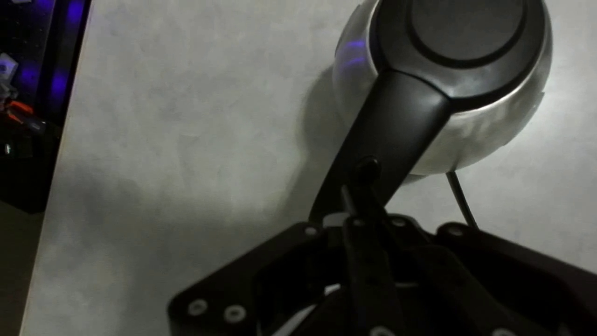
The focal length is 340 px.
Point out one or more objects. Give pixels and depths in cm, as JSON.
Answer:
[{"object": "dark round knob", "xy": [367, 168], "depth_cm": 17.8}]

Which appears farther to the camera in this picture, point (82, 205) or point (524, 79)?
point (82, 205)

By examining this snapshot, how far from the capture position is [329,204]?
0.634 ft

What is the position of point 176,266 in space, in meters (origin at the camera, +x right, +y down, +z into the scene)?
(-0.171, 0.136, 0.478)

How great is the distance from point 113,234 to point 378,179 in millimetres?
457

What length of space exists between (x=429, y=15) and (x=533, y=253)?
0.406 ft

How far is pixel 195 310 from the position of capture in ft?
0.28

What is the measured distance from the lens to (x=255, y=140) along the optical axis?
43.9 cm

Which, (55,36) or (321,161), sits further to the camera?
(55,36)

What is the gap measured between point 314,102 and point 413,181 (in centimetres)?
15.0

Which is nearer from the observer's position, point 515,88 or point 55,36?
point 515,88

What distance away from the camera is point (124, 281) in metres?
0.50

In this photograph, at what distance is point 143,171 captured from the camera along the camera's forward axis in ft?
1.58

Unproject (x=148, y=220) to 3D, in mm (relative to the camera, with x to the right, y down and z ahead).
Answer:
(-214, 72, 485)

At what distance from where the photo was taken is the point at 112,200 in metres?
0.50

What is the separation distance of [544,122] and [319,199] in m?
0.31

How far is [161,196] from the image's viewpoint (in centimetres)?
47.8

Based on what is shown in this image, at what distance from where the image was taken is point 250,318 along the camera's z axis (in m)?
0.09
